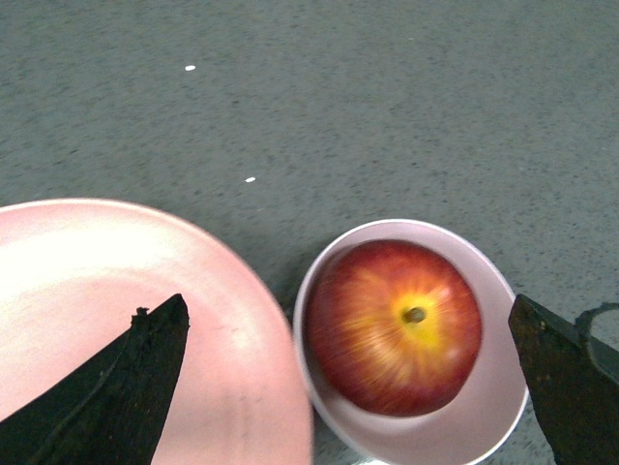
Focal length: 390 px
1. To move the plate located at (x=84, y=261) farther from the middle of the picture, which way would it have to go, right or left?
left
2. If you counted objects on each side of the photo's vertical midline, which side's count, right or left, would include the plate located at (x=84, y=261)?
left
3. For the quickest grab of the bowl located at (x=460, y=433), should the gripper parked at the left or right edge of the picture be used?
right
